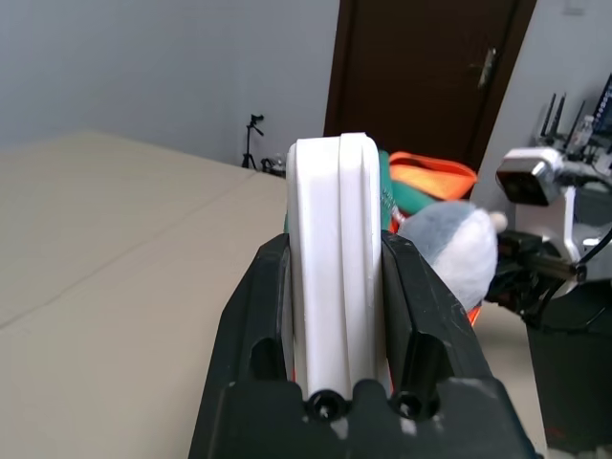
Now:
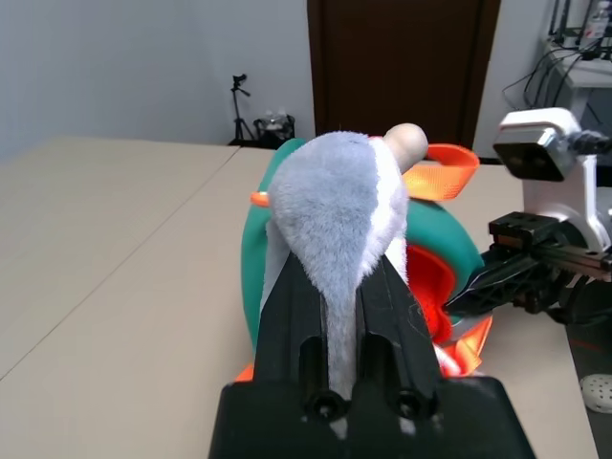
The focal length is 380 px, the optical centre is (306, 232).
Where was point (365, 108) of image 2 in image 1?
hidden
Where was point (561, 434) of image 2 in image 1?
hidden
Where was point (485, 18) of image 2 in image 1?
[487, 109]
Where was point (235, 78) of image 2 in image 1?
[253, 117]
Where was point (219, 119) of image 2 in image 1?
[230, 150]
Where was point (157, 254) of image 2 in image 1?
[175, 243]
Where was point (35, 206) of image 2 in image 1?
[64, 182]
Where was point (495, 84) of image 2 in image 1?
[489, 168]
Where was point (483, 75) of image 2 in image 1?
[480, 158]
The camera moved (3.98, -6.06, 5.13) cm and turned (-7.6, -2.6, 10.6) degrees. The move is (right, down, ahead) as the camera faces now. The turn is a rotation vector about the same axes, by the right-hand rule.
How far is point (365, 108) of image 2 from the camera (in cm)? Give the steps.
In image 1: hidden, so can't triangulate
Depth ≈ 227.8 cm
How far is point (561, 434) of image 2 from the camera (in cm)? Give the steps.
In image 1: hidden, so can't triangulate
Depth ≈ 34.0 cm
